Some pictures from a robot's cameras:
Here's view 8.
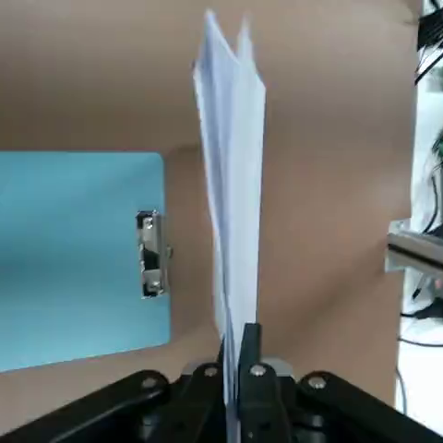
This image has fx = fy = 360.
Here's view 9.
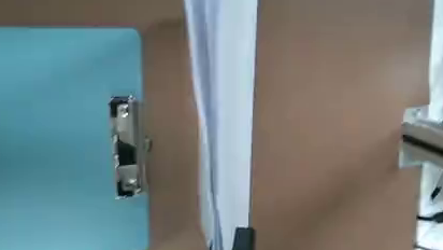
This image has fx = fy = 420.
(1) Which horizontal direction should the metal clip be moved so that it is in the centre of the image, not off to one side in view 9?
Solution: Right
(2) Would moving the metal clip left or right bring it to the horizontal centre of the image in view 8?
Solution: Right
